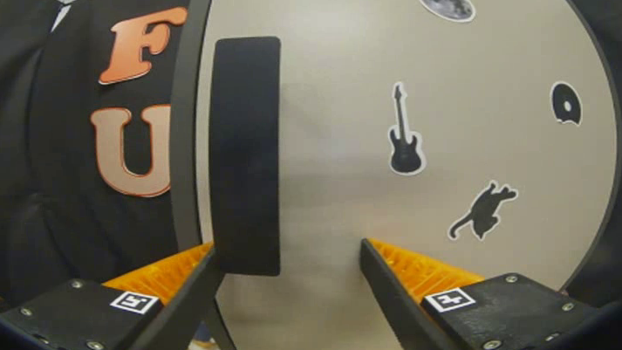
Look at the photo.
**Question:** How wide should I open the fingers to get around the long dark handle? [inches]
**Answer:** 1.2

**Question:** Need depth of the long dark handle from the camera. [inches]
**Answer:** 4.7

